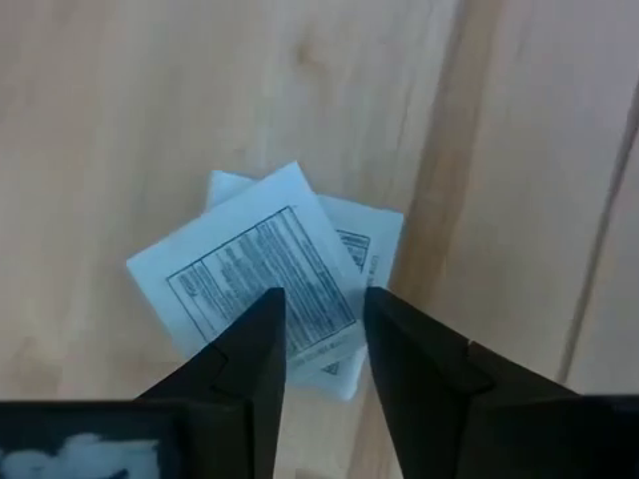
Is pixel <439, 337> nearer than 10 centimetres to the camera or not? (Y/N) Y.
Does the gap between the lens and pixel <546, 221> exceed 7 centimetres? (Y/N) Y.
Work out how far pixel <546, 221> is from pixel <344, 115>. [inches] 2.1 inches.
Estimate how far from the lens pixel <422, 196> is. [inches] 4.2 inches.
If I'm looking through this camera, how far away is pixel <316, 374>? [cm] 11.0 centimetres.
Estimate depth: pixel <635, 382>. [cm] 10.4 centimetres.
